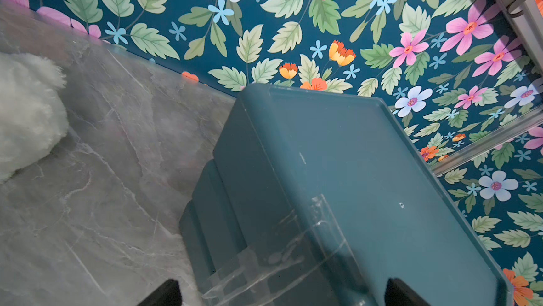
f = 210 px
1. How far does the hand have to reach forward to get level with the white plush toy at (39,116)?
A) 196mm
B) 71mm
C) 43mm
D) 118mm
D
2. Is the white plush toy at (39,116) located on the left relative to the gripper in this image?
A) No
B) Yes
B
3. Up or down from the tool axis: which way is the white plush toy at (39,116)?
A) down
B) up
B
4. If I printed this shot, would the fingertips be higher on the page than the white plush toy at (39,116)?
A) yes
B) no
B
